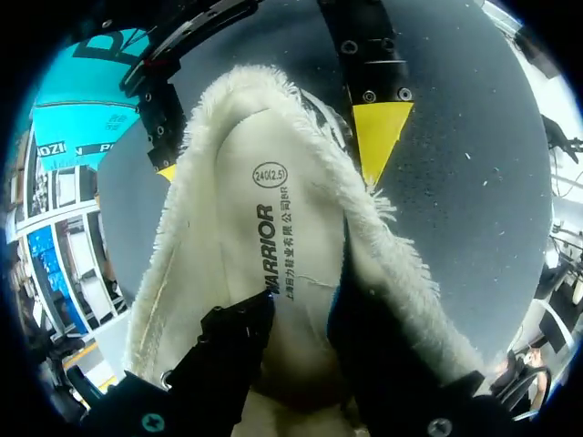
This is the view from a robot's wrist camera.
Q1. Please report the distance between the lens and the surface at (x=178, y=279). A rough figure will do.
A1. 6 cm

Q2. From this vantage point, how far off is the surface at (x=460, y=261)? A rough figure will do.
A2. 8 cm

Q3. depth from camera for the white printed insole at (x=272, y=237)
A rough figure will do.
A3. 9 cm

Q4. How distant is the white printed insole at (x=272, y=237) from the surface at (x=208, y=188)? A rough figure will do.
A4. 4 cm

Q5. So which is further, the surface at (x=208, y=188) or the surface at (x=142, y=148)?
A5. The surface at (x=142, y=148)

